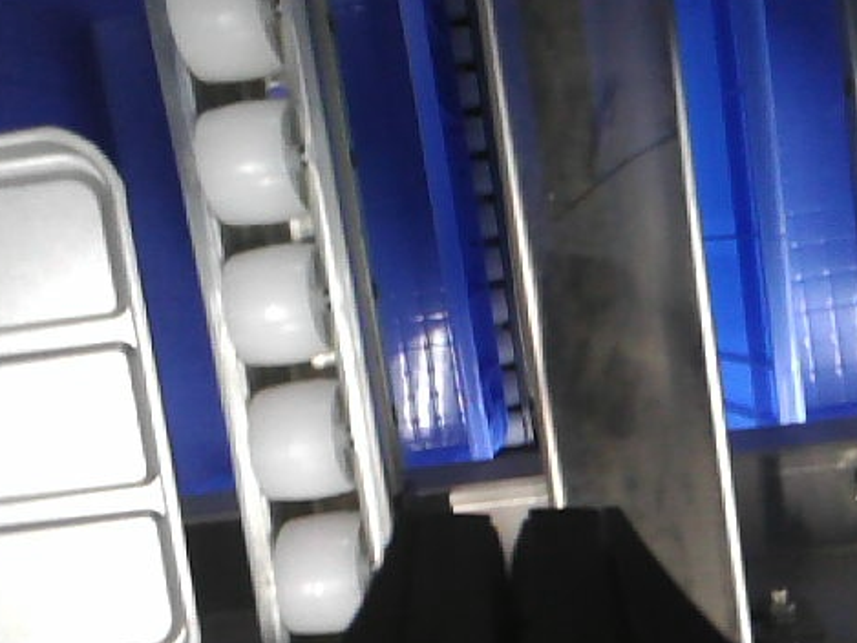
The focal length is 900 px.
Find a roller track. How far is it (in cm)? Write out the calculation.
Position in the image: (271, 302)
Edge pixels: (200, 284), (353, 256)
Size in pixels = sqrt((353 - 200)^2 + (284 - 256)^2) = 156 px
True size: about 4.1 cm
Depth = focal length * true size / size in pixels = 900 * 4.1 / 156 = 23.7 cm
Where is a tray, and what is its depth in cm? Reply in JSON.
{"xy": [24, 430], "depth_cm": 22.9}
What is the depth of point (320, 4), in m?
0.220
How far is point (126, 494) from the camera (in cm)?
22.8
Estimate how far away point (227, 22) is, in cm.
21.1
